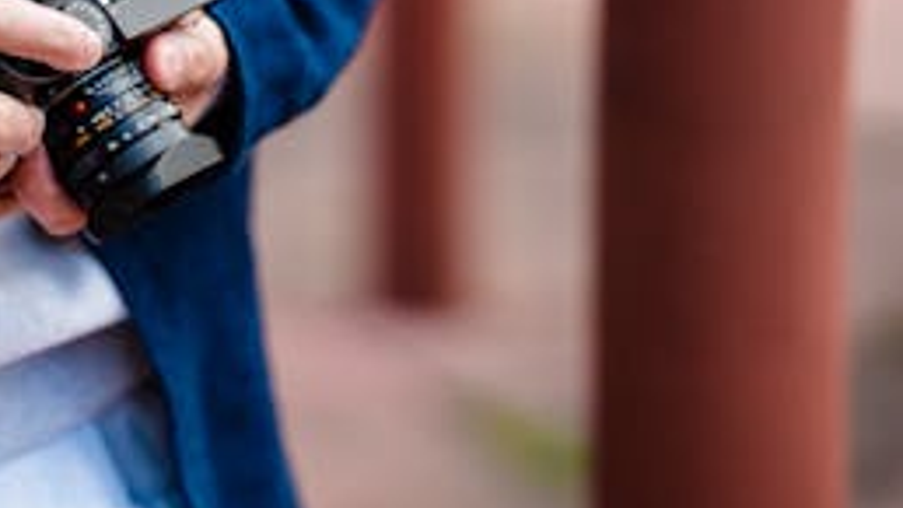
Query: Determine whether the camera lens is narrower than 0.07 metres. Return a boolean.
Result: True
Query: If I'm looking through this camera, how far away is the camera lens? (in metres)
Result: Around 1.34 metres
